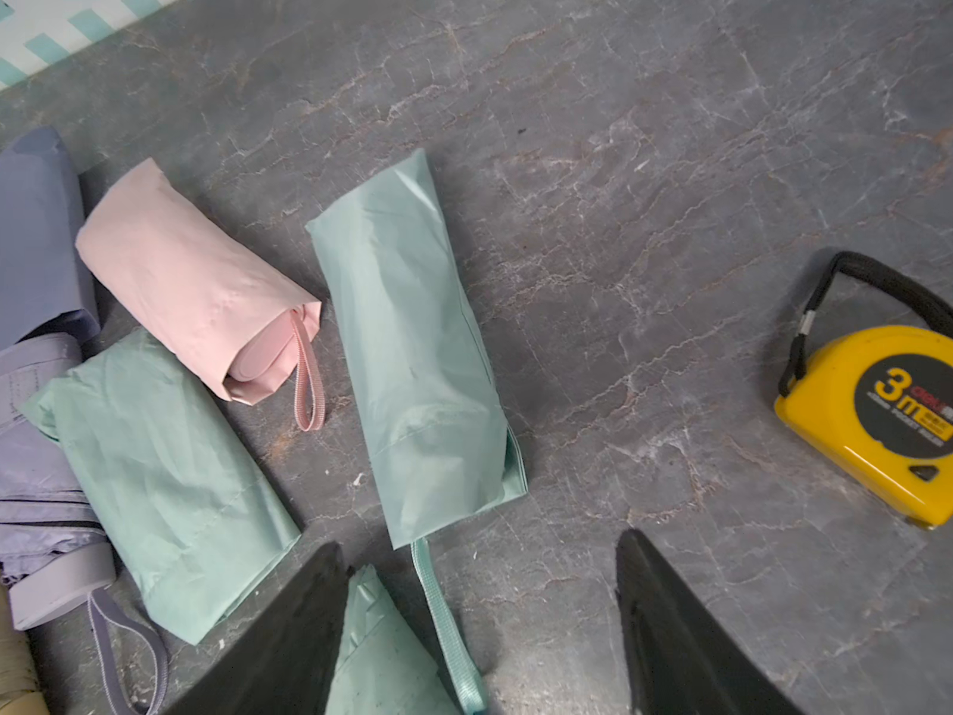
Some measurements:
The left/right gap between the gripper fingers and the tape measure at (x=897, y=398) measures 0.15 metres right.
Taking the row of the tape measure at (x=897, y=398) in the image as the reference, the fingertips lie below it.
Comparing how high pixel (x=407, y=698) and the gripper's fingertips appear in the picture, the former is lower.
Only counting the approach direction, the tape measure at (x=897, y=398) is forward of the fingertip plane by 0.06 metres.
